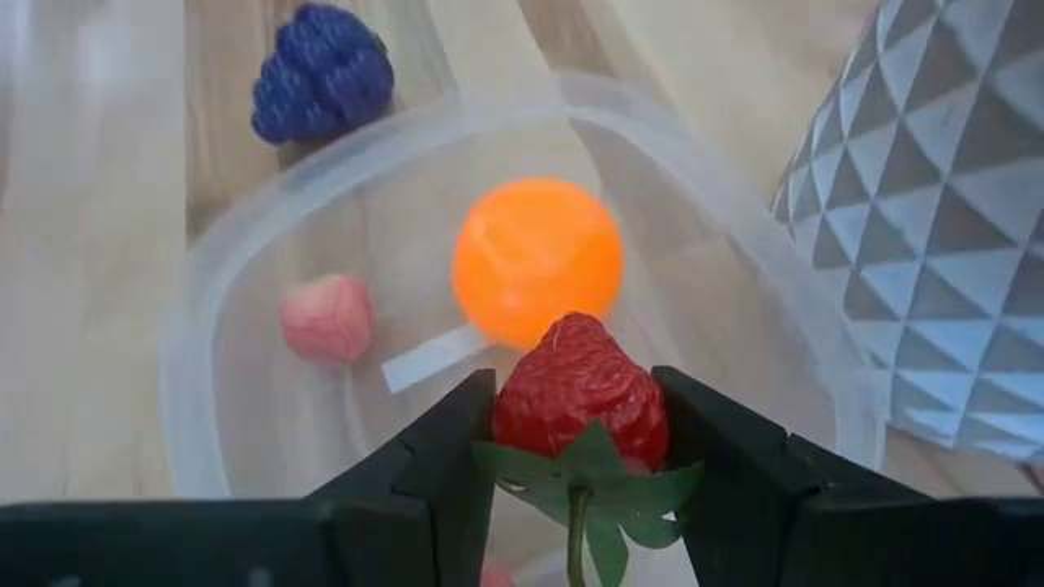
| estimated width of the pink ball at (323,312) | 2.8 cm |
| the red strawberry at (575,383) camera range | 8.8 cm |
| depth to the orange ball at (539,258) | 14.7 cm |
| camera-to-pink ball at (323,312) distance | 17.1 cm |
